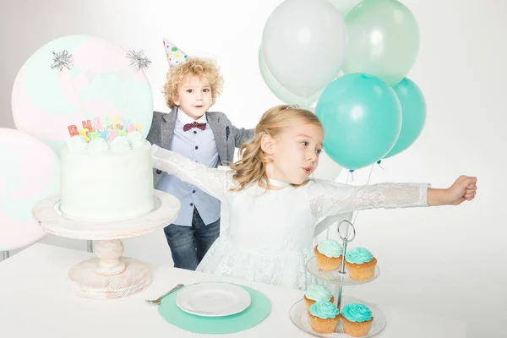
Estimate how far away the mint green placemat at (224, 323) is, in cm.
170.5
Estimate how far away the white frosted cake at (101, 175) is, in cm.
181.0
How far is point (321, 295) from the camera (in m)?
1.691
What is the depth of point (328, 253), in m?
1.727
